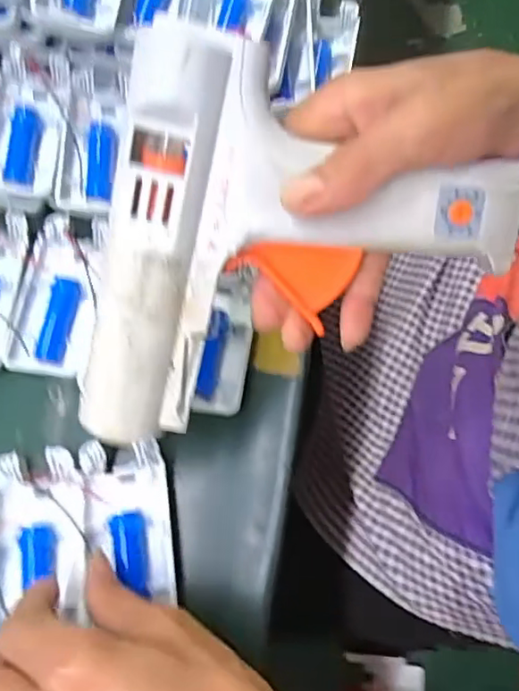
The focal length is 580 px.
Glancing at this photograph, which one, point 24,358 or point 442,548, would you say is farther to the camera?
point 442,548

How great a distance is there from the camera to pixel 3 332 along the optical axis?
336 millimetres

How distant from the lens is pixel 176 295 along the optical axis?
0.236 meters

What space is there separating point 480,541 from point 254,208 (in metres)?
0.291

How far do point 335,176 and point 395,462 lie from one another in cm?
34.0

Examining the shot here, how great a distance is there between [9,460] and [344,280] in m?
0.202

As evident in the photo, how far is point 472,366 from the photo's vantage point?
0.455 meters

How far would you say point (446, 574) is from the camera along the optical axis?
0.412 m

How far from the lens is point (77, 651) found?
221 millimetres

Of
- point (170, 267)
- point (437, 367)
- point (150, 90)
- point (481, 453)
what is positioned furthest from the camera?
point (437, 367)

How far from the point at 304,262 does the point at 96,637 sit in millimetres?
166

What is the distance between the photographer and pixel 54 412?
342 mm

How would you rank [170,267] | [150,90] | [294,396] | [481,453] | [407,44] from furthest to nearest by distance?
[407,44], [481,453], [294,396], [170,267], [150,90]

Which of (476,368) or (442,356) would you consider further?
(442,356)

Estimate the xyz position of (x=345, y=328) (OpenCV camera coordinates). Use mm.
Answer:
(38, -7, 248)

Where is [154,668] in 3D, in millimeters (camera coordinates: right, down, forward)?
(-37, 118, 222)

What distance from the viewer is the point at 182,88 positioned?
20.7 centimetres

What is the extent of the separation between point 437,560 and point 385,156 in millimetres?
319

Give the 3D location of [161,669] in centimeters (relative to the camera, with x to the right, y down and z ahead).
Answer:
(-3.5, 11.8, 22.2)

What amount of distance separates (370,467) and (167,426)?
0.292 metres

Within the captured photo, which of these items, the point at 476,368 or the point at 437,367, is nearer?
the point at 476,368

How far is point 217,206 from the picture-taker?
0.228m

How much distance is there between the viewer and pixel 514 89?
0.706 ft
